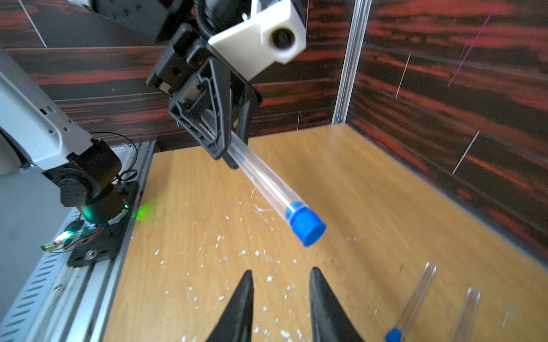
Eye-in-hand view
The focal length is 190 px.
What's the fingertip-to-target distance if the target is the blue stopper @ (307, 225)? Report lengths in mm.
Answer:
Around 29 millimeters
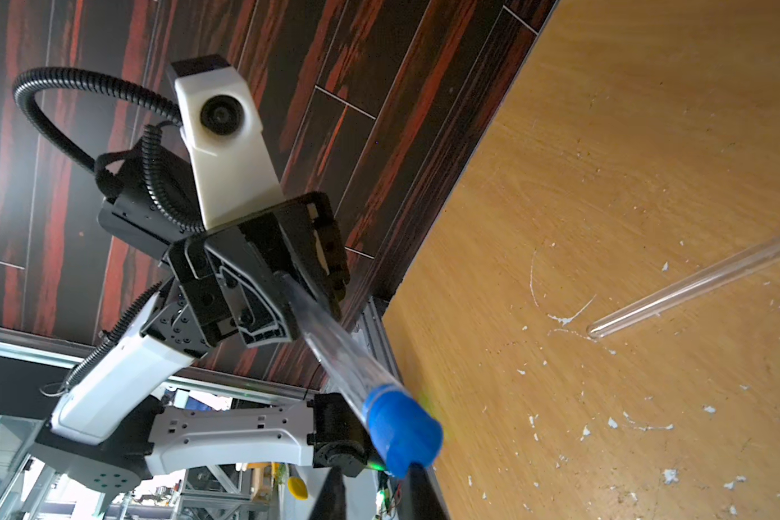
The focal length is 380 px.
What's the fingertip-to-target distance if the target is the blue stopper? Report lengths in mm.
Answer:
Around 19 millimeters
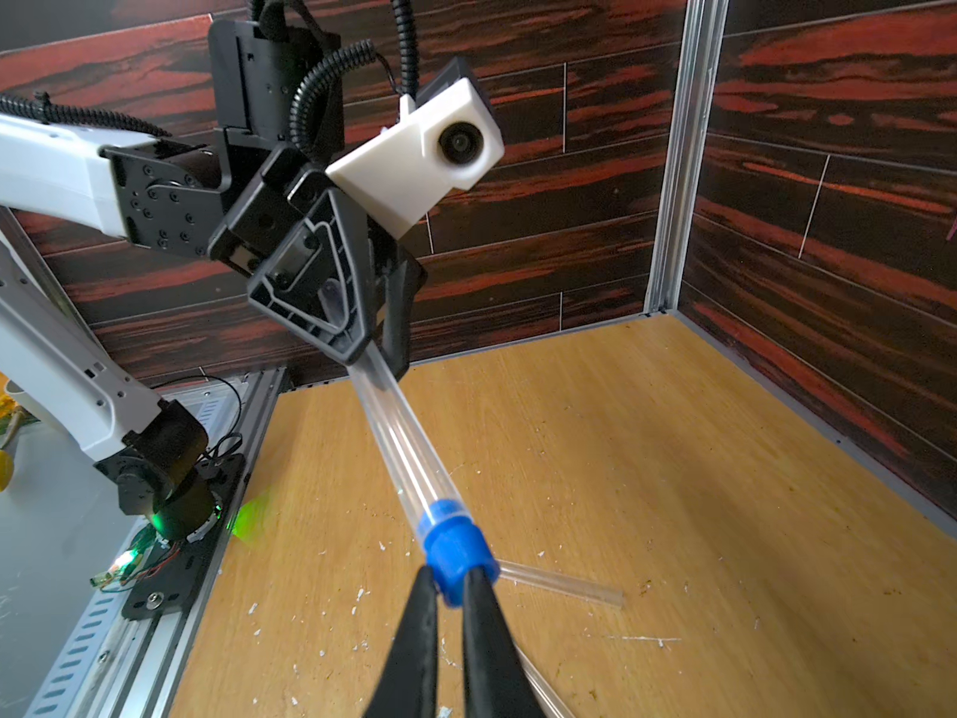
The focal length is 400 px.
What's the fingertip-to-target distance if the target is the test tube @ (575, 587)? Report lengths in mm.
Answer:
Around 338 millimeters
